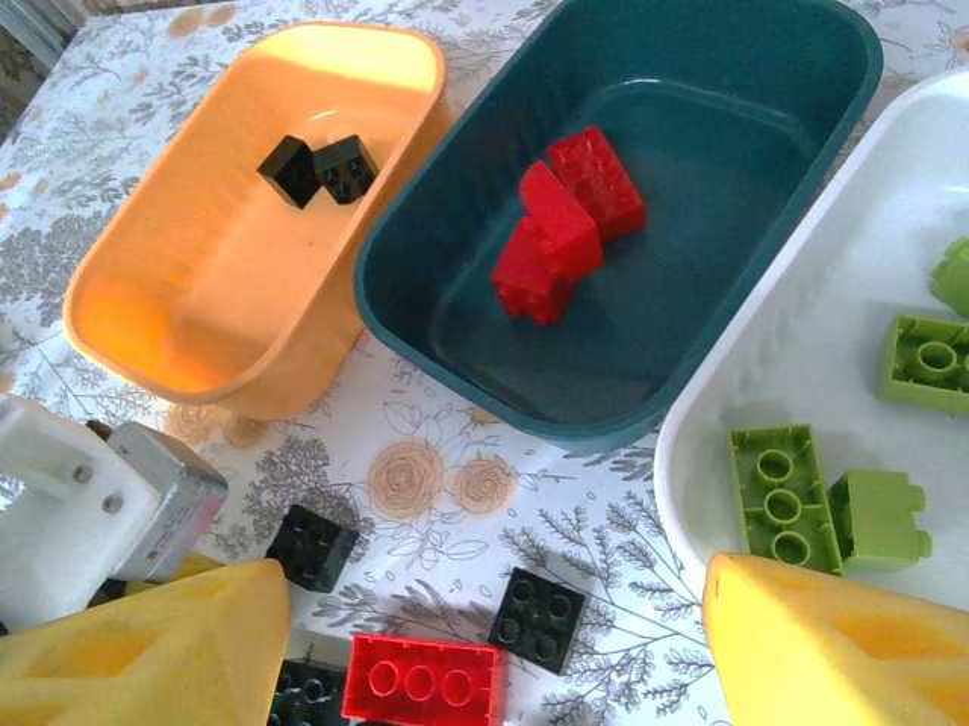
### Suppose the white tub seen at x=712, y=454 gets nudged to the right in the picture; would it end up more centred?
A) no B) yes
A

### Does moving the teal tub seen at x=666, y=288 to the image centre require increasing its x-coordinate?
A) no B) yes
A

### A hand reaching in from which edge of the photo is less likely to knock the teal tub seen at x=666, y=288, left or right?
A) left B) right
A

